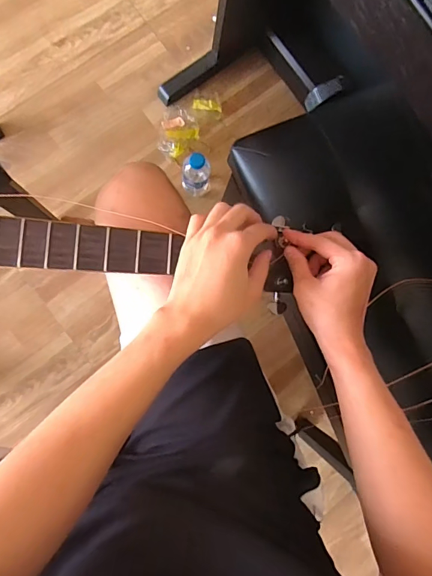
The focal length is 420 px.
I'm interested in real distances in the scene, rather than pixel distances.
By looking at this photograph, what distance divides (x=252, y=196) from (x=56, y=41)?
783mm

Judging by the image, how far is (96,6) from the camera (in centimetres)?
100.1

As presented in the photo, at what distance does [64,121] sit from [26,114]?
0.086 m

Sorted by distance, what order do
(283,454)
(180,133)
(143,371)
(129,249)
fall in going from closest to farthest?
1. (143,371)
2. (129,249)
3. (283,454)
4. (180,133)

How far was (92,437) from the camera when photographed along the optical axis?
0.315m

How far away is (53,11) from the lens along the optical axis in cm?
99.1

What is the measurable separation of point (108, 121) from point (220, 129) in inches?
10.53

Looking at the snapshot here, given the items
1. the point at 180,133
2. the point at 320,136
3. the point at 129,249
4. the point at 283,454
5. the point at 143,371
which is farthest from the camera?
the point at 180,133

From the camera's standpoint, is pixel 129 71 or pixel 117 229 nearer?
pixel 117 229

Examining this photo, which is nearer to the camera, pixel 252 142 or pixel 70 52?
pixel 252 142

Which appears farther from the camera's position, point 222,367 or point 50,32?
point 50,32

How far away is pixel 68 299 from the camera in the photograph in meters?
0.944

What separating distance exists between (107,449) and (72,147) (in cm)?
84.8

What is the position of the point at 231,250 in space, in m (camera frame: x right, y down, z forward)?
(0.014, -0.033, 0.372)

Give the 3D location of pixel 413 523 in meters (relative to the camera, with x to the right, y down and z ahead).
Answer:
(0.154, 0.184, 0.325)

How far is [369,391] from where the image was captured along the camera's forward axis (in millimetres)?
369

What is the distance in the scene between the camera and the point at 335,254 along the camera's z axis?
0.405 meters

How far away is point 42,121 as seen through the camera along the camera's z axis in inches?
38.81

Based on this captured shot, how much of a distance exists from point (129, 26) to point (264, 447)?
1008 mm

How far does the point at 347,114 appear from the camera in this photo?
529 millimetres

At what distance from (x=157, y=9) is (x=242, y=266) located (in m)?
0.925

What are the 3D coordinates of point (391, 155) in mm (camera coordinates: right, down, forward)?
(220, -166, 523)

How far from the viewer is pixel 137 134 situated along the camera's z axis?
99.5 centimetres
